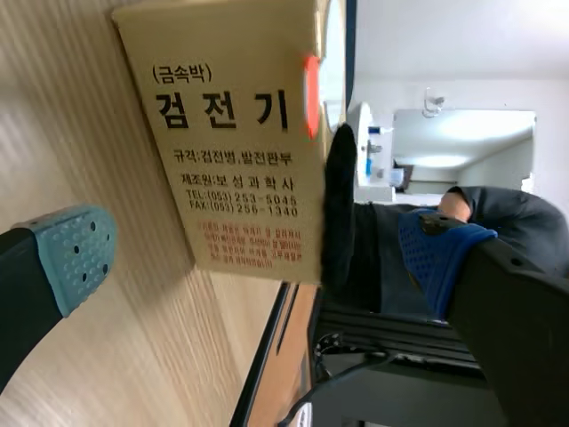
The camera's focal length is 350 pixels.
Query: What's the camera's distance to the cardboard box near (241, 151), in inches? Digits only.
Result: 7.5
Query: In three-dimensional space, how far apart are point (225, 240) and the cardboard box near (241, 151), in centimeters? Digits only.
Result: 7.1
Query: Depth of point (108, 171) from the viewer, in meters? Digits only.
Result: 0.176
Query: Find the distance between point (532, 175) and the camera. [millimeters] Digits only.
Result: 2239
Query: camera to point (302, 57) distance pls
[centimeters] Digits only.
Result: 15.3
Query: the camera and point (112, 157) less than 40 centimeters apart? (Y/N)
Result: Y
